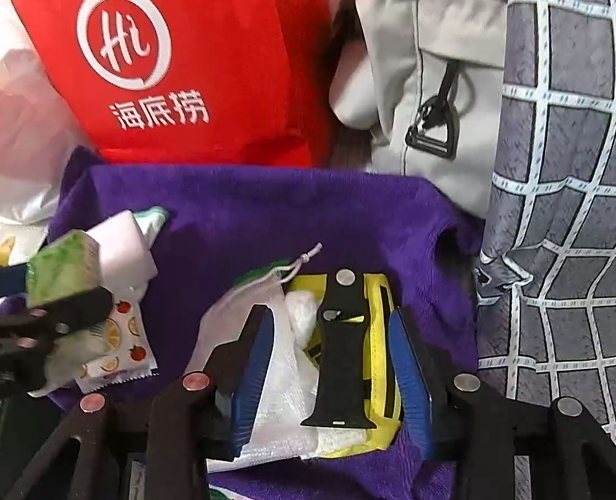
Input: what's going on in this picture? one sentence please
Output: a black gripper with blue pads is reaching over a purple cloth holding a black band, a white mesh bag and something yellow, with a red bag and a grey bag behind it.
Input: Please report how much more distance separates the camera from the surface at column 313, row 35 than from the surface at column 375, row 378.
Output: Around 5.3 centimetres
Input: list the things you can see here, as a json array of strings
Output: ["red bag with white writing", "grey bag with a black clip", "purple cloth", "black band", "white mesh bag", "yellow item with black trim", "packet with fruit pictures", "pale pink block", "green patterned block", "grey checked fabric", "black gripper with blue pads"]
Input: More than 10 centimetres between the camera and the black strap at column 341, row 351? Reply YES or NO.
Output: YES
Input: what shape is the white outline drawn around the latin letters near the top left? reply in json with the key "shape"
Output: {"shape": "circle"}
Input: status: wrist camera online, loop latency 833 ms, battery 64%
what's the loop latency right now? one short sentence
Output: the loop latency is 833 ms.
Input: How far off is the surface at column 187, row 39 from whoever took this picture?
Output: Around 18.0 centimetres
